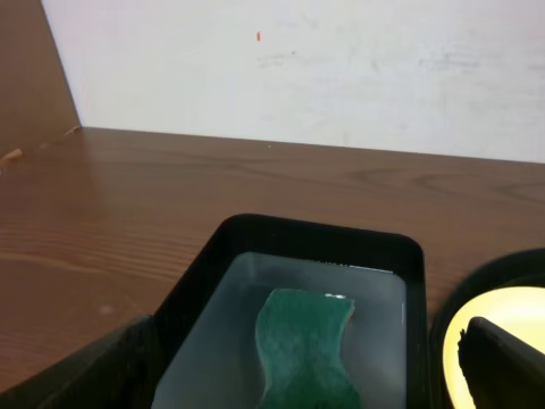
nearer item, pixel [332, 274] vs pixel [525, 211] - pixel [332, 274]
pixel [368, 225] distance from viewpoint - 42 centimetres
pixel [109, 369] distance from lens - 8 centimetres
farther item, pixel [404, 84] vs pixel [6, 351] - pixel [404, 84]
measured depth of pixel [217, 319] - 31 centimetres
